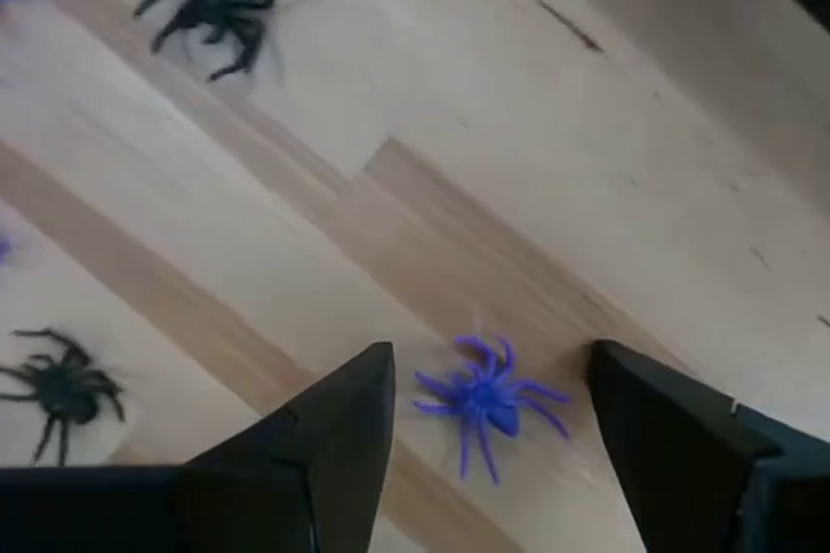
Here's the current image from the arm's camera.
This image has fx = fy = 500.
### The black spider @ (x=69, y=384) sideways from the fingers: how far (m)?
The lateral shift required before the jaws line up with the black spider @ (x=69, y=384) is 0.102 metres left.

### What's the along-axis gap between the gripper tips and the black spider @ (x=69, y=384) (m)?
Ignoring sideways offset, the black spider @ (x=69, y=384) is ahead of the fingertips along the gripper's pointing direction by 0.005 metres.

### vertical offset, wrist-cam image, gripper line to the black spider @ (x=69, y=384)
Report lengths in m.
To line the gripper up with the black spider @ (x=69, y=384) in its own frame, it must move 0.010 metres down.

